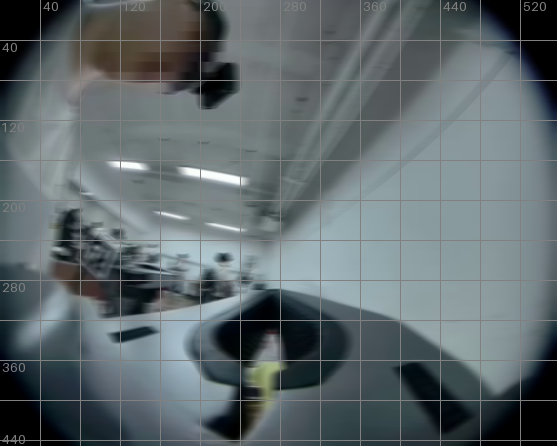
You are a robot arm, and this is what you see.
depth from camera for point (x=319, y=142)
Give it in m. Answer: 1.30 m
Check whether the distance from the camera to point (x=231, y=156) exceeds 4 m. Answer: no
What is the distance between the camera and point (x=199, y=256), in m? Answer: 4.63 m
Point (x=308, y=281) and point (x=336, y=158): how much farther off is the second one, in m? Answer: 0.23 m
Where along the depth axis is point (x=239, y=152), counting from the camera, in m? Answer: 2.45 m
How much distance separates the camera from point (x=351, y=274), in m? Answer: 1.11 m
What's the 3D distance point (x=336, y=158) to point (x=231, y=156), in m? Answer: 2.07 m
